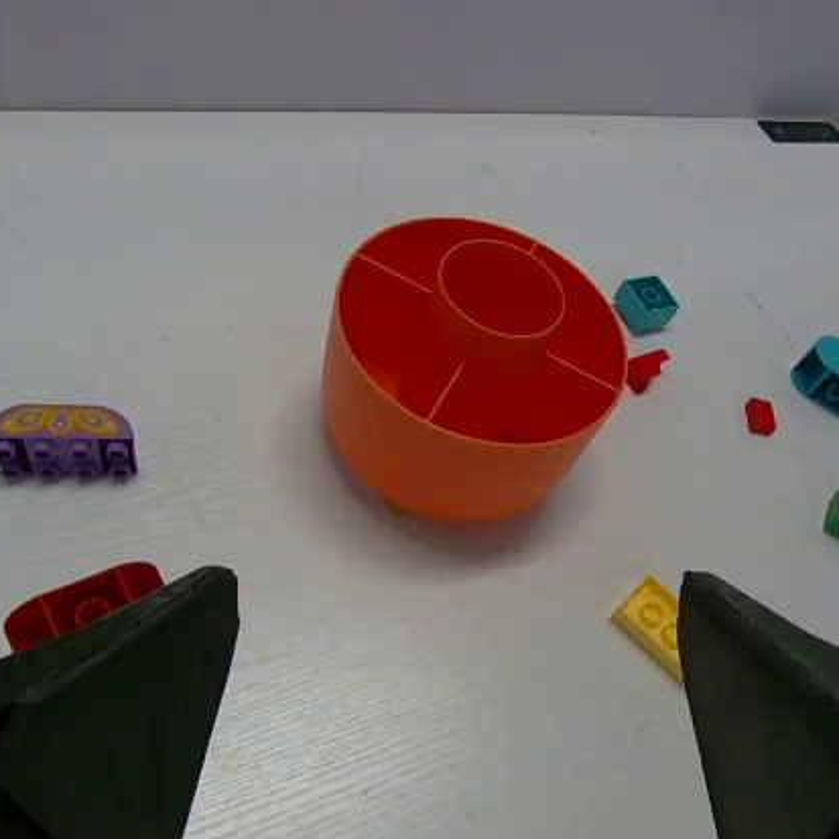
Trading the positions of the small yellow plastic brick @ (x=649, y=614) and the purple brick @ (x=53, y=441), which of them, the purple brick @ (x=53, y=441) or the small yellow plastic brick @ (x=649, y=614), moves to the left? the small yellow plastic brick
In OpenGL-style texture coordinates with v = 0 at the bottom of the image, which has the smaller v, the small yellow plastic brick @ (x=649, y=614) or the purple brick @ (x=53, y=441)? the small yellow plastic brick
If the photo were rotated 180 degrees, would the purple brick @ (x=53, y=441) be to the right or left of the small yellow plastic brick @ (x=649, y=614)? right
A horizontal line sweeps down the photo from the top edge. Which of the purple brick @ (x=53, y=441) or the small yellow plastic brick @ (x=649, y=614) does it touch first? the purple brick
